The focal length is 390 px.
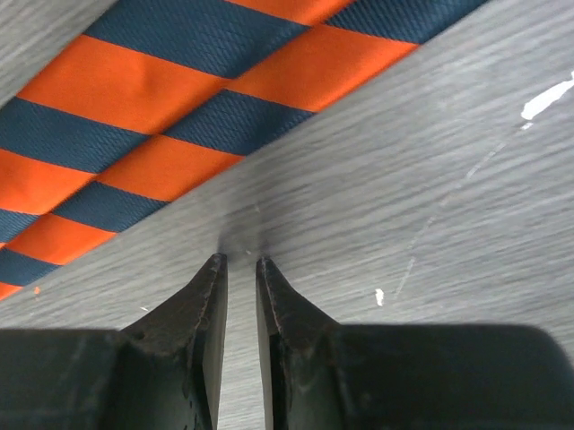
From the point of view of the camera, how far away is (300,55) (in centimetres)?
11.0

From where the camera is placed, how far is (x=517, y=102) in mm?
120

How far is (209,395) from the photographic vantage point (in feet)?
0.286

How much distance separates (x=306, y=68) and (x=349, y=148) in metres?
0.029

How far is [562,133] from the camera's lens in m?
0.124

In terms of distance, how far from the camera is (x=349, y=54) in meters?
0.110

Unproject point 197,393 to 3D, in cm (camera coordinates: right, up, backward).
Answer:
(-1.7, -3.3, -7.0)

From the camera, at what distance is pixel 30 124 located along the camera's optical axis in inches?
4.63

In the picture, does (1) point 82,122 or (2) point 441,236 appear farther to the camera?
(2) point 441,236

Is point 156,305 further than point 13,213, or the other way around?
point 156,305

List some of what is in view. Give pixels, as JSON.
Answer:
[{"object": "tie", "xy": [142, 116]}]

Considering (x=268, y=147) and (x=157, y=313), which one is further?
(x=268, y=147)

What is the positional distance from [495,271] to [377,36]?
0.311 feet

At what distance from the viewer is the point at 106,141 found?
0.388 ft

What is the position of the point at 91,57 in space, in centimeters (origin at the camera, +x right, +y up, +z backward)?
(-5.8, 4.7, -10.9)

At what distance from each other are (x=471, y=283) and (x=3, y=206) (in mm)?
175

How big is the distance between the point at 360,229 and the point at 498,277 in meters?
0.055

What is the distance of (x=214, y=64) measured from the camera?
108 mm
